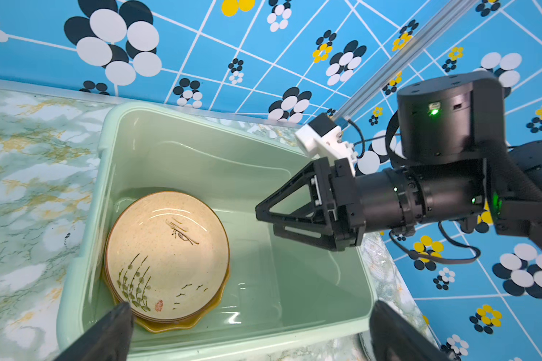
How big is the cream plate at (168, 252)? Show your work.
True size ≈ 17.6 cm
Edge pixels: (124, 210), (209, 300)
Size in the image = sqrt((209 - 124)^2 + (300 - 210)^2) = 124 px
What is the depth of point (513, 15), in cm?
57.3
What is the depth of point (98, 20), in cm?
41.8
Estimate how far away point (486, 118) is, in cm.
18.7
